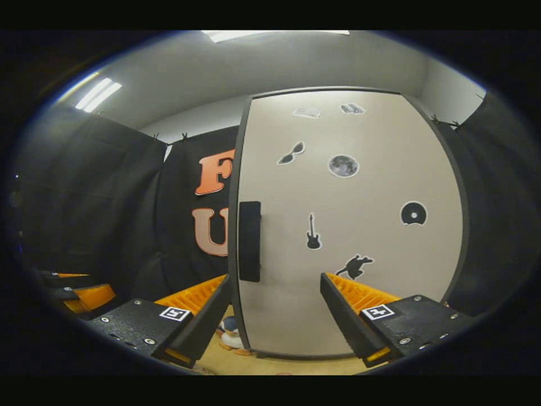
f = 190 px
The range from the camera to pixel (239, 160) is 30.7 centimetres.
The direct distance between pixel (293, 323) and pixel (160, 126) works out to 221.2 centimetres.
Pixel (275, 332) sits 20.4 centimetres from the camera.
Measured point to point, pixel (275, 332) and pixel (285, 127) are 39.3 centimetres apart.
The depth at pixel (214, 168) is 67.5 centimetres.
Going straight from pixel (267, 125) to pixel (239, 160) covers 9.8 centimetres.
